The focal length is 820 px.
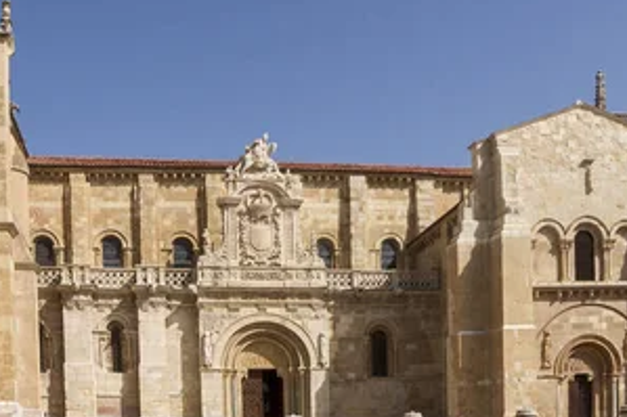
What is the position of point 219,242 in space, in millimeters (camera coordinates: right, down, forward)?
(-3680, 1294, 31643)

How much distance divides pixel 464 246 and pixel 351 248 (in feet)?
18.4

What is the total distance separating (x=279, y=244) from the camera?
2967 centimetres

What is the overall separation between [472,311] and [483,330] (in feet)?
2.40

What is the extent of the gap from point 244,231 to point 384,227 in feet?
22.9

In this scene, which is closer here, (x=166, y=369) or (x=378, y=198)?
(x=166, y=369)

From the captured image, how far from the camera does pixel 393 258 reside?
34.2 m

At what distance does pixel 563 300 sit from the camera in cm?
2931

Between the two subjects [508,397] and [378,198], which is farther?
[378,198]

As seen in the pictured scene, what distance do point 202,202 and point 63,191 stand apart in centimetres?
537

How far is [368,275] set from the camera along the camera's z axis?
30.6 metres

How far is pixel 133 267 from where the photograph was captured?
96.9 feet

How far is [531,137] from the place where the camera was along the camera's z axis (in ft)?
96.0

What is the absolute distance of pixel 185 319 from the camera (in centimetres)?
2897

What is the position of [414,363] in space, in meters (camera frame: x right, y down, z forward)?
(3.59, 5.59, 30.79)

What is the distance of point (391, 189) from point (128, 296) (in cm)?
1172

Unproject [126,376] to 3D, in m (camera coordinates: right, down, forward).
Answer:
(-6.56, 5.87, 28.65)

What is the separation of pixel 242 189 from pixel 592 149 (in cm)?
1248

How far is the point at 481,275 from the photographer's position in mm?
28616

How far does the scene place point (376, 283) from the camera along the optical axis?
30625 millimetres
